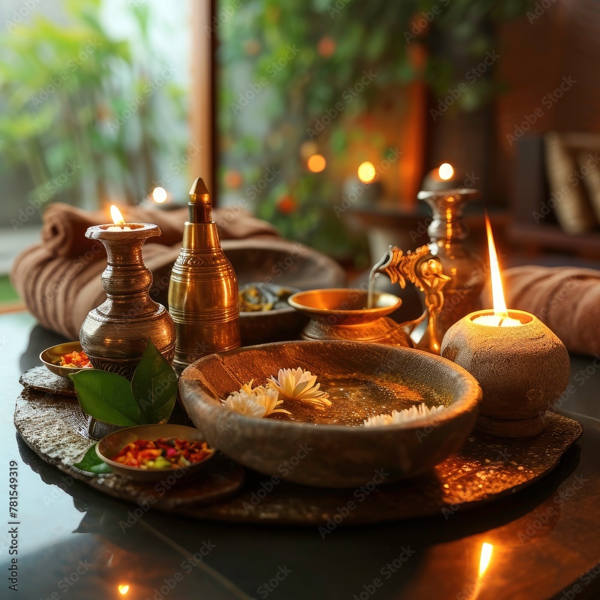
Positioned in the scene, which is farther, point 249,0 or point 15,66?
point 249,0

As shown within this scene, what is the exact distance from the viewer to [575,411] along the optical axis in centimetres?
90

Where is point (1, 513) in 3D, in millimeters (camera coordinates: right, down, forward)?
(-285, 204, 634)

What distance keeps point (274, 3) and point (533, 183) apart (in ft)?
5.05

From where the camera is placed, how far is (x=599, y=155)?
2.95 metres

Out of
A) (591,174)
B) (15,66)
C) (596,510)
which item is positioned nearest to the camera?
(596,510)

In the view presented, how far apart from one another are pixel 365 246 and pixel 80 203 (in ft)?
5.11

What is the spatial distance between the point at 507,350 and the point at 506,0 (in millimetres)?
3117

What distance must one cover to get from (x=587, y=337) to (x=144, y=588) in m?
0.87

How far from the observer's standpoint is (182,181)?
2.96 meters

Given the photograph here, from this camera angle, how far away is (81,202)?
273 cm

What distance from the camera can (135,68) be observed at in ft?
8.89

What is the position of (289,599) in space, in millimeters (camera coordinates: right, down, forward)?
(-8, 234, 520)

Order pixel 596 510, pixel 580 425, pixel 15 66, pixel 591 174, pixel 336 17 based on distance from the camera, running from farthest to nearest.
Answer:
pixel 336 17 → pixel 591 174 → pixel 15 66 → pixel 580 425 → pixel 596 510

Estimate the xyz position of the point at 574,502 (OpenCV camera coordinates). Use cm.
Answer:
(27, 20, 66)

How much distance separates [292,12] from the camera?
3342 mm

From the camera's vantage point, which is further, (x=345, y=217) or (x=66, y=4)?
(x=345, y=217)

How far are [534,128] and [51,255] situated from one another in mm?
2960

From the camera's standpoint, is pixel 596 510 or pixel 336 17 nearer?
pixel 596 510

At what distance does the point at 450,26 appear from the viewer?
140 inches

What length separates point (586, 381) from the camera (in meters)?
1.03

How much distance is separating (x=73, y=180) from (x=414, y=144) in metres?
2.02

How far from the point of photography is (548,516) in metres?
0.64
